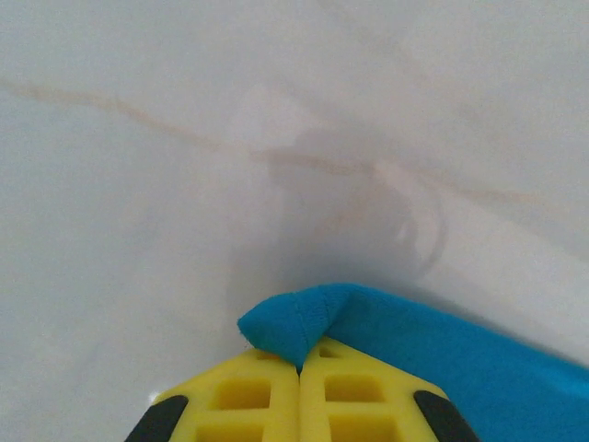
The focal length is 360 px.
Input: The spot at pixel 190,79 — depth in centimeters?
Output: 9.6 centimeters.
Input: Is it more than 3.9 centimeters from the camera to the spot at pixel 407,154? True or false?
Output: True.
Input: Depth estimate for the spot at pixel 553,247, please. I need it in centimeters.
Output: 9.6 centimeters.
